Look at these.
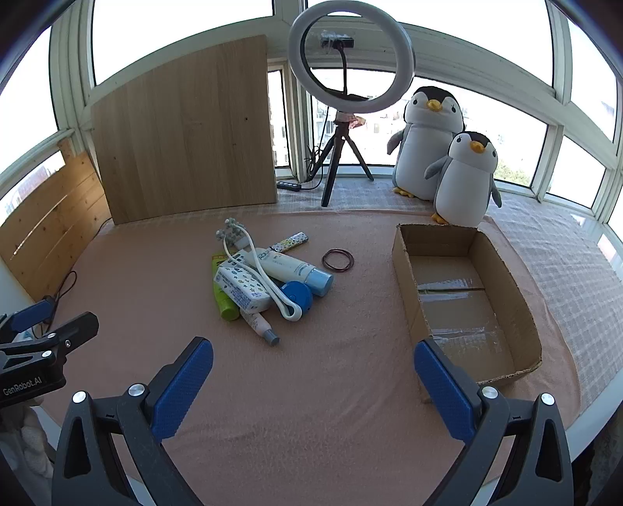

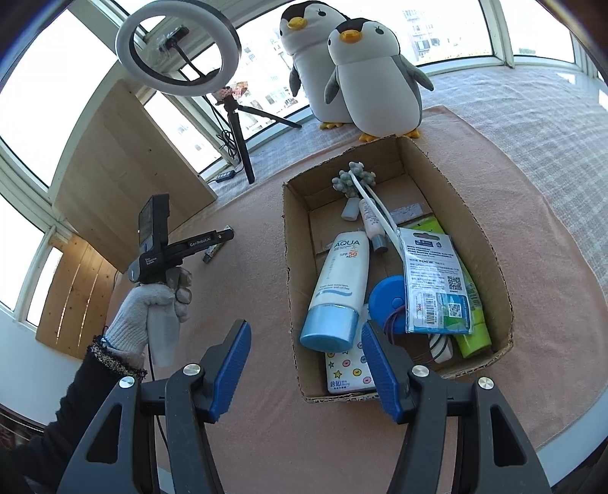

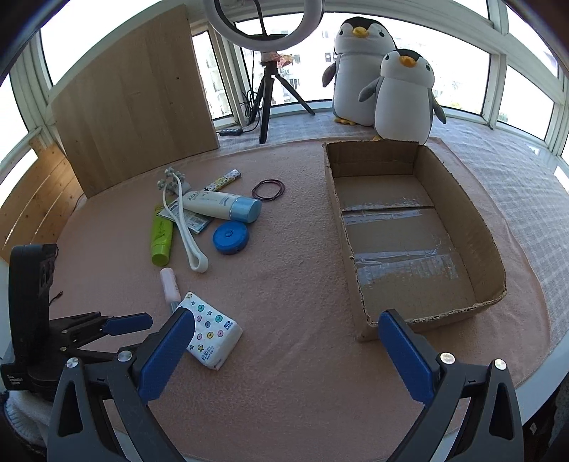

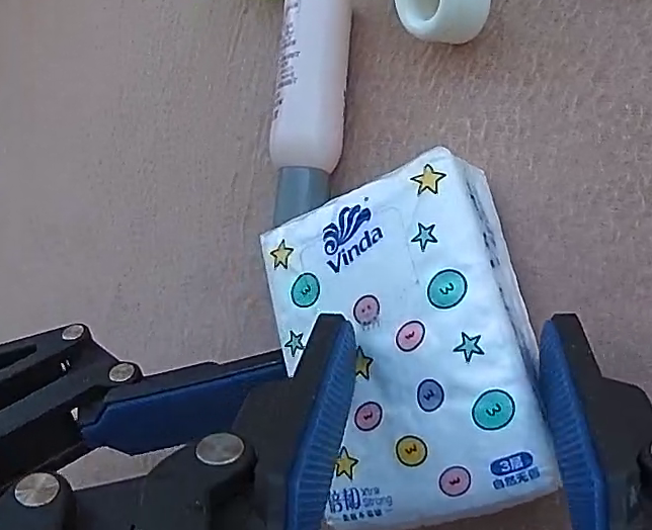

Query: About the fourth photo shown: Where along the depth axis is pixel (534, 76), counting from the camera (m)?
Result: It's 0.141 metres away.
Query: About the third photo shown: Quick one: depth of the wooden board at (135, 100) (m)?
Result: I'd estimate 0.356 metres.
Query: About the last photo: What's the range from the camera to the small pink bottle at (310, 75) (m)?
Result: I'd estimate 0.162 metres.
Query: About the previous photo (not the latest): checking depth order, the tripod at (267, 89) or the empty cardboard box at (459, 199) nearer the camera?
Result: Closer: the empty cardboard box
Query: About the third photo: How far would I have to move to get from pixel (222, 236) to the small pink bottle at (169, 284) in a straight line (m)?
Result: ~0.096 metres
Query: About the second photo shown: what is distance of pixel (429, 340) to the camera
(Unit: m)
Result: 0.164 metres or so.
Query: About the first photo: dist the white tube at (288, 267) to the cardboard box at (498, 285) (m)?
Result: It's about 0.337 metres.
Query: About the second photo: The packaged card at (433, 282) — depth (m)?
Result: The camera is 0.169 metres from the packaged card at (433, 282).
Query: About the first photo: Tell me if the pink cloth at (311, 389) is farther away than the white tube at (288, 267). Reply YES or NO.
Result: NO
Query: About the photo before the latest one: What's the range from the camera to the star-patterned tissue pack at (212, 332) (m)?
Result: It's 0.196 metres away.
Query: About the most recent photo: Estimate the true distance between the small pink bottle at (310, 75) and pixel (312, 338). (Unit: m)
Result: Around 0.079 metres.
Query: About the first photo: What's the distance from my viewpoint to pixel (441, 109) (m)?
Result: Pixel (441, 109) sits about 0.382 metres away.
